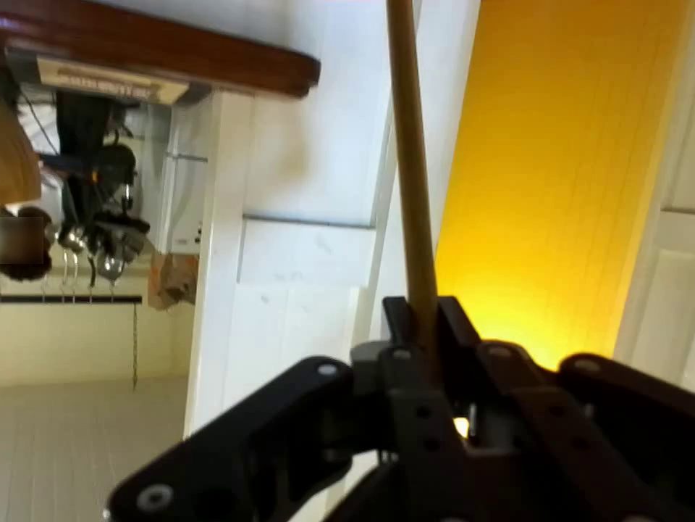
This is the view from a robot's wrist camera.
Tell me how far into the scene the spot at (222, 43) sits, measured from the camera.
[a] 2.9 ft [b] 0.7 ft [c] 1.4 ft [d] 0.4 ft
c

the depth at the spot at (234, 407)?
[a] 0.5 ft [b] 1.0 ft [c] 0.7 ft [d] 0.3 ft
d

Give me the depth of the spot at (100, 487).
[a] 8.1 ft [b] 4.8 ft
a

